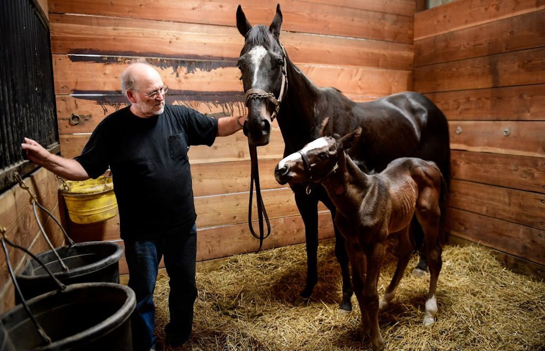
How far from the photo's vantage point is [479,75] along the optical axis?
3326mm

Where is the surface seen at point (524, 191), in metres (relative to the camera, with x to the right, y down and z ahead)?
(2.24, 0.14, 3.00)

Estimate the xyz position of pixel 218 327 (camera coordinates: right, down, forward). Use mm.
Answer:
(-380, 1061, 2344)

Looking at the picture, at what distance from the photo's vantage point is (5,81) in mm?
1418

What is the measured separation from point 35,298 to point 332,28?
11.2 feet

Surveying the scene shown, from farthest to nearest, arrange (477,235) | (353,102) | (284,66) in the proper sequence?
(477,235) > (353,102) > (284,66)

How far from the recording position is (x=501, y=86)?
3.14m

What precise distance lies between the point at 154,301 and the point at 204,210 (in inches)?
34.6

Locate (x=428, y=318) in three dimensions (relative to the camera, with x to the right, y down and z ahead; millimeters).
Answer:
(1078, 988, 2318)

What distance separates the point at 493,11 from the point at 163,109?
320cm

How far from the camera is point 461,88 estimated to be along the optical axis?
11.5ft

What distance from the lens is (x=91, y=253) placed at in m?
1.64

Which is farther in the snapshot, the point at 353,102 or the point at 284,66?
the point at 353,102

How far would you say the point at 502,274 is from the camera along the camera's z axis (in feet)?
9.97

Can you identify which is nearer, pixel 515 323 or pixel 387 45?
pixel 515 323

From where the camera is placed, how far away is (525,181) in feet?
9.77

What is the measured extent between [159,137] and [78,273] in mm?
821

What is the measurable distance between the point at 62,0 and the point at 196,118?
1.58 meters

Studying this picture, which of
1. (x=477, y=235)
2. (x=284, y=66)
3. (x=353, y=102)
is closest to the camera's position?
(x=284, y=66)

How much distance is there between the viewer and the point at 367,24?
3712 mm

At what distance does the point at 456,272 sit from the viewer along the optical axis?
10.2 feet

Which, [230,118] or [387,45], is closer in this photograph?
[230,118]

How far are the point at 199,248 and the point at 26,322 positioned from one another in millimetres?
2125
